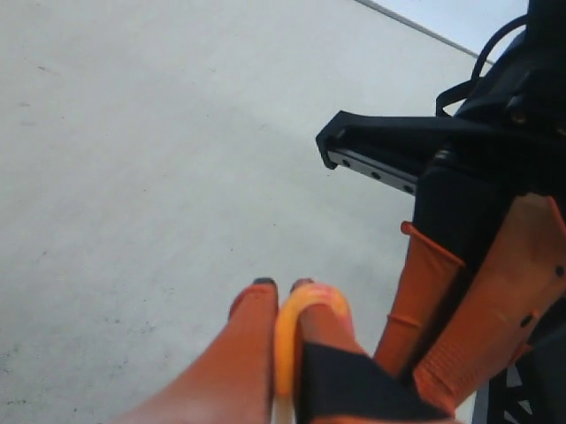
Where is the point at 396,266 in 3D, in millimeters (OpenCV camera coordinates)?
(96, 62, 364)

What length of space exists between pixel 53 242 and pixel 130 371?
0.108 meters

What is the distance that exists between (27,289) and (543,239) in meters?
0.301

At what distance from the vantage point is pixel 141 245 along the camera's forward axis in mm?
323

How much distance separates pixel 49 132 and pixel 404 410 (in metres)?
0.377

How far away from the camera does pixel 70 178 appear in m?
0.344

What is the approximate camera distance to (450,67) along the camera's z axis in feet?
1.820

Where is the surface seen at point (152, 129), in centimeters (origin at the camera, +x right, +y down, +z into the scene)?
(-11.5, -5.6, 38.7)

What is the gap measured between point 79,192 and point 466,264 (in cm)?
29.3

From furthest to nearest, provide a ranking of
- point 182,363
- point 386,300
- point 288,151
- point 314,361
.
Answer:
1. point 288,151
2. point 386,300
3. point 182,363
4. point 314,361

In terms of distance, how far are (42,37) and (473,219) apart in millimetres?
438

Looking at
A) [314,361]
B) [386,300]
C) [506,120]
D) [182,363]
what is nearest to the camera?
[314,361]

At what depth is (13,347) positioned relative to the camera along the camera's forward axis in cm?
27.6

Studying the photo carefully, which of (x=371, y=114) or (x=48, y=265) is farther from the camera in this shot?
(x=371, y=114)

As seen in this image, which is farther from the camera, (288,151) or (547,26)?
(288,151)

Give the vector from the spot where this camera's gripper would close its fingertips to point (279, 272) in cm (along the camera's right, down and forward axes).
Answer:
(-0.3, 3.0, 21.4)

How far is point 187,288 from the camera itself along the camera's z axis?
311mm

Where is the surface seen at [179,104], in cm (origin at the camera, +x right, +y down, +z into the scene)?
(-9.6, -8.3, 41.2)

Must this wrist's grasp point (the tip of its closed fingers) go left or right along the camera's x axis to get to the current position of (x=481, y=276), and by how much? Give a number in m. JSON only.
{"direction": "right", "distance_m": 0.061}

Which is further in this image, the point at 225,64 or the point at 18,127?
the point at 225,64

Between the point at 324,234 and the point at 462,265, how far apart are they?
22.4cm

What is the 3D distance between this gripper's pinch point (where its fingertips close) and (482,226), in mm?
68

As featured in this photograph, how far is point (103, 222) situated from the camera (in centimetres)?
32.8

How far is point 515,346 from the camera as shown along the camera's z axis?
138mm

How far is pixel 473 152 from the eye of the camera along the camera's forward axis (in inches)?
5.72

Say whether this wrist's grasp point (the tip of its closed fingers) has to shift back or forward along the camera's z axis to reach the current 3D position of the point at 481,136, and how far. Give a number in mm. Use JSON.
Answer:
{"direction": "forward", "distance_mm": 23}

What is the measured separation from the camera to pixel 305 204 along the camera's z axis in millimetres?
377
